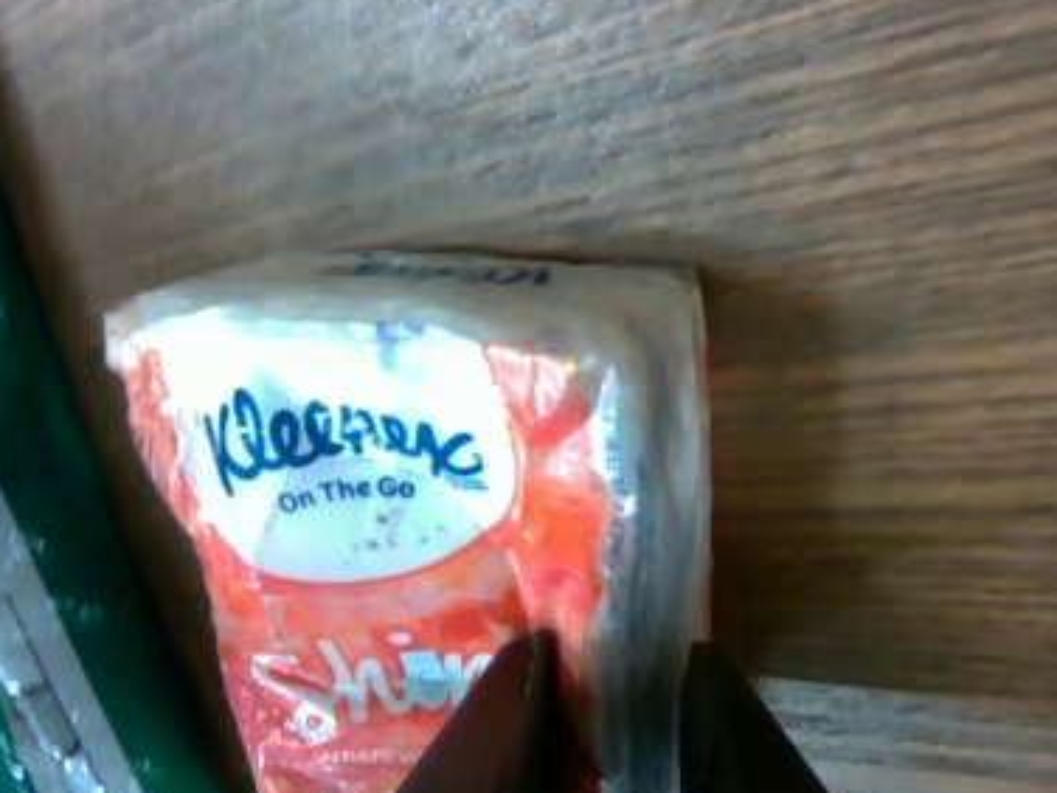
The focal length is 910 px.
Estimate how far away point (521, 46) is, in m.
0.086
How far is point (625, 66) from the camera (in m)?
0.082
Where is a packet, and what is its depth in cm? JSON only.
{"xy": [420, 417], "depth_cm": 8.2}
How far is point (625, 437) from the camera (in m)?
0.076
